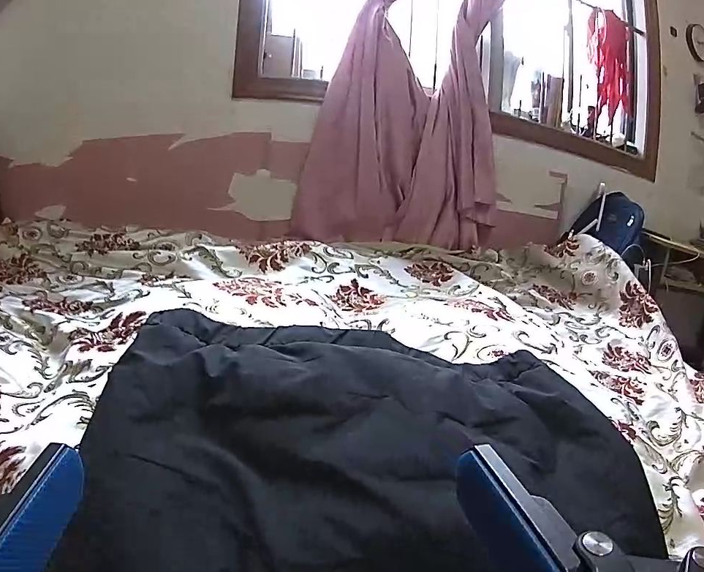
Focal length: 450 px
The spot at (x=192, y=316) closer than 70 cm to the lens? Yes
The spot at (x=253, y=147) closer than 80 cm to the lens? No
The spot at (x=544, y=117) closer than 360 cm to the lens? Yes
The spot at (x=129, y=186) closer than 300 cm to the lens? Yes
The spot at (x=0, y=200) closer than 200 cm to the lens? Yes
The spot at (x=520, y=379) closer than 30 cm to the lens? No
